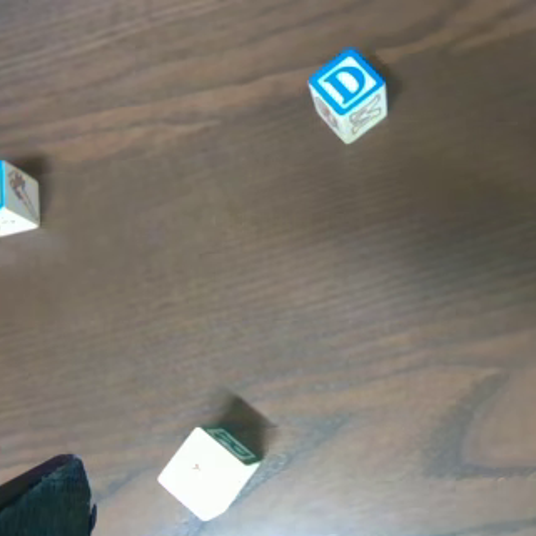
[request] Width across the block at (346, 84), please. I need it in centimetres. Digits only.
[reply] 3.4
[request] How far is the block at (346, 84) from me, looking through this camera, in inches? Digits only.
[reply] 10.9
